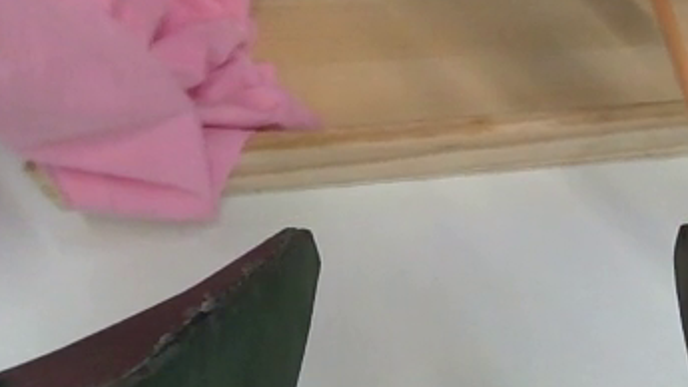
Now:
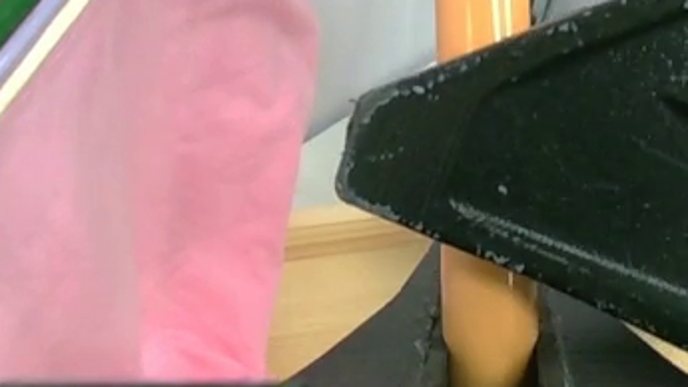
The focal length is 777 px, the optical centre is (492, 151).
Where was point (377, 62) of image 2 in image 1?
out of view
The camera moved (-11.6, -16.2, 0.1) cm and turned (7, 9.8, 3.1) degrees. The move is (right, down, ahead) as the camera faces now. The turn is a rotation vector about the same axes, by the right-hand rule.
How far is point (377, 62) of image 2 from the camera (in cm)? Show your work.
In image 1: out of view, so can't triangulate
Depth by eye ~ 70.9 cm
